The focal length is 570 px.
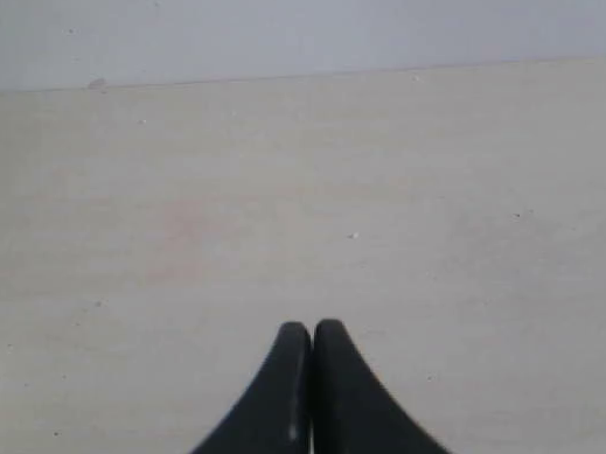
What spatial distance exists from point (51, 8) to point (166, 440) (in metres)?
0.48

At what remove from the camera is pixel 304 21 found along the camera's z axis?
59.9cm

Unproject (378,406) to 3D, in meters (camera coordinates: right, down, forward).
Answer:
(0.011, 0.026, 0.084)

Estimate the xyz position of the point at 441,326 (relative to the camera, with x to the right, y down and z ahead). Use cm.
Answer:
(8.0, 5.7, 33.3)

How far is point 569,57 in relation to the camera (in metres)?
0.63

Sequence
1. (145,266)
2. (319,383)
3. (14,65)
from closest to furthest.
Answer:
(319,383)
(145,266)
(14,65)

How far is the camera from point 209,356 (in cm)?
32.8

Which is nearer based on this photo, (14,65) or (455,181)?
(455,181)

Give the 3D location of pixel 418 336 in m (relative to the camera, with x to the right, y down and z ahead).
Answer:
(0.066, 0.062, 0.329)

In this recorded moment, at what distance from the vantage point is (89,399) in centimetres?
31.2

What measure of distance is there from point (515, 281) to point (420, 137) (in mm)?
193

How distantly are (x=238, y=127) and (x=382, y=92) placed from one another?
0.510 ft

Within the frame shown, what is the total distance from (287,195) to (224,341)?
0.15m

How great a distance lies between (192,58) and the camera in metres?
0.62

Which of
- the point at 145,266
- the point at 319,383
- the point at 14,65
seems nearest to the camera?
the point at 319,383

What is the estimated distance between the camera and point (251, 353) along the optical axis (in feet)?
1.08

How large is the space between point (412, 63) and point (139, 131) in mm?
302

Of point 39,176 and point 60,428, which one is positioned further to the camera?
point 39,176

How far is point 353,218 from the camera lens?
1.382 ft

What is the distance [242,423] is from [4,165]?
0.51 metres

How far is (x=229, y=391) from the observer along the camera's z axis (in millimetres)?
309

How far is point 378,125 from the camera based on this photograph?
53.5 cm

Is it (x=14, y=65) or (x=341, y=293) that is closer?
(x=341, y=293)
